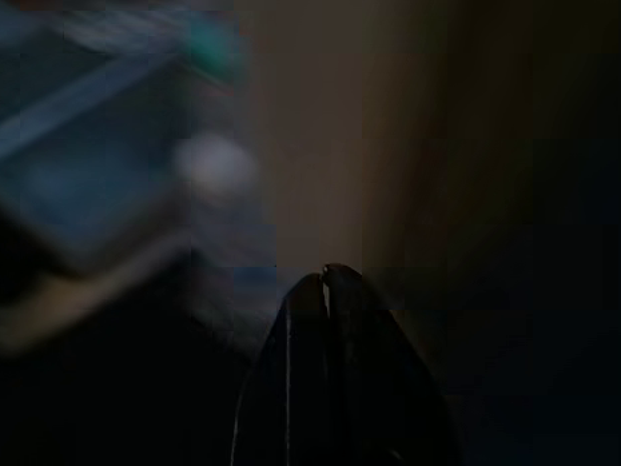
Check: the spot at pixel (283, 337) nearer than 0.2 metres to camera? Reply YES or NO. YES
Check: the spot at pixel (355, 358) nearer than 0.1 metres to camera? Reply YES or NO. YES
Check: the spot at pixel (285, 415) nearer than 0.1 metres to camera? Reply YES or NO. YES
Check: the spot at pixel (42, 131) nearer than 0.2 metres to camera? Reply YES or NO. NO
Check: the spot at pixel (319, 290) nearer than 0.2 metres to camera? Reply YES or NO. YES
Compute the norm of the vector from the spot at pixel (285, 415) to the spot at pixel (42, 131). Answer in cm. 49 centimetres
